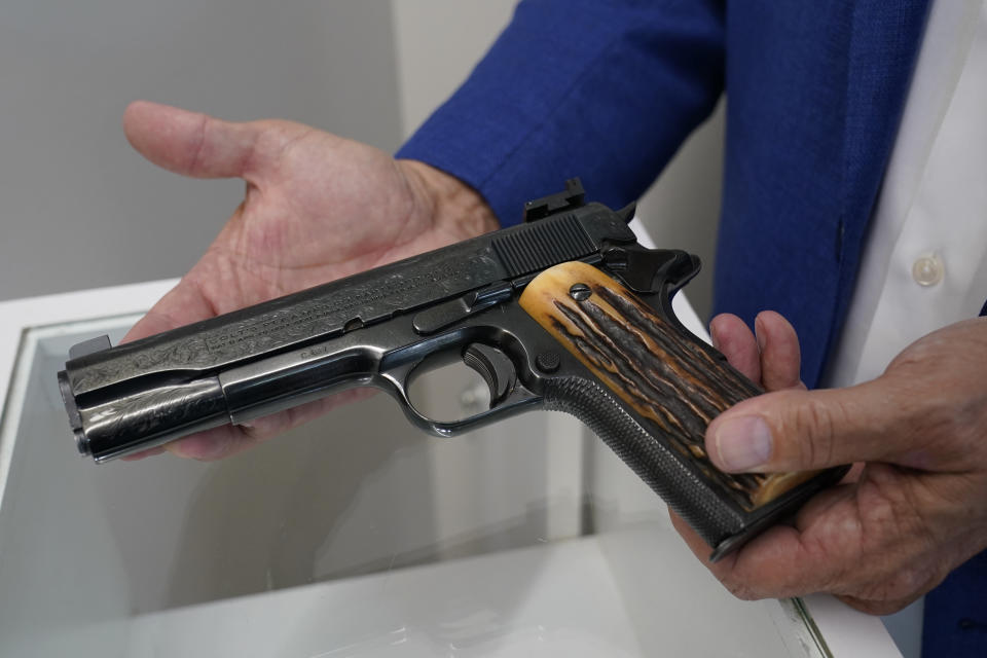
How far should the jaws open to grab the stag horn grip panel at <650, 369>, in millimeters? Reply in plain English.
Edge to edge, the stag horn grip panel at <650, 369> spans 41 mm.
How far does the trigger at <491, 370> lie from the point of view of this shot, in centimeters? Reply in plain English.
Relative to the camera, the trigger at <491, 370> sits at a depth of 37.2 cm.
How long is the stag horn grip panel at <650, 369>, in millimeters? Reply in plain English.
Taking its longest dimension, the stag horn grip panel at <650, 369> measures about 100 mm.
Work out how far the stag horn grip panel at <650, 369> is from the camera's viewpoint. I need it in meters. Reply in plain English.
The stag horn grip panel at <650, 369> has a depth from the camera of 0.339 m.
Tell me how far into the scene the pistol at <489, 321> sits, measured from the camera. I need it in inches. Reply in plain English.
The pistol at <489, 321> is at a depth of 14.7 in.
